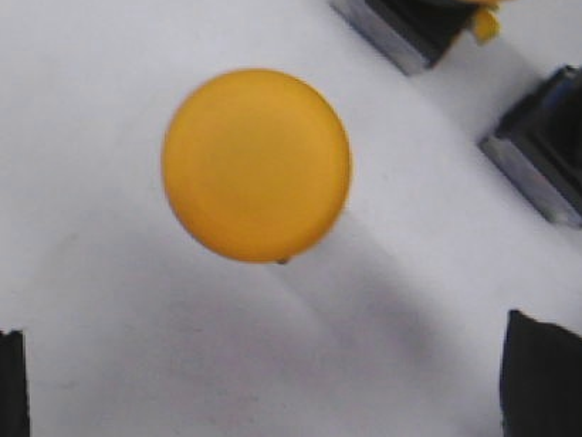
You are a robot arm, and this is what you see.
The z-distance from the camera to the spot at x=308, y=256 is 213 millimetres.
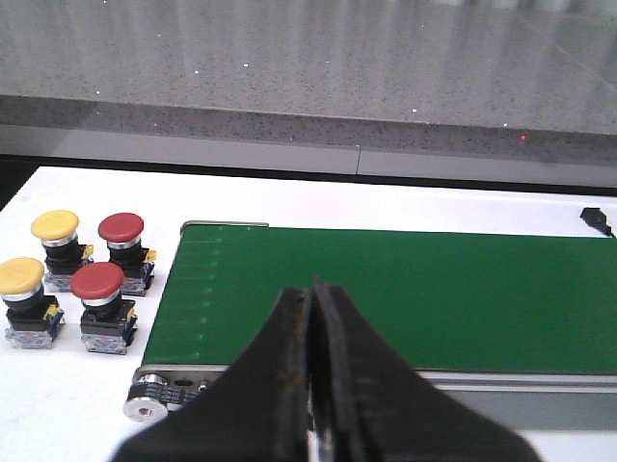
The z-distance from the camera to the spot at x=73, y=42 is 729 millimetres.
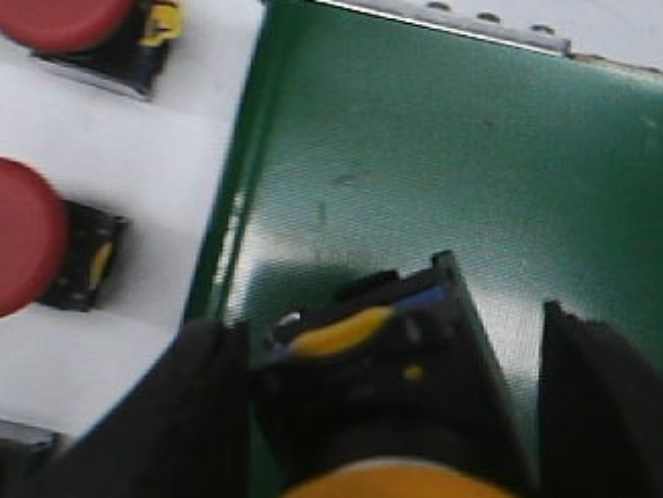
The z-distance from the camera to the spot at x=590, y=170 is 246 millimetres.
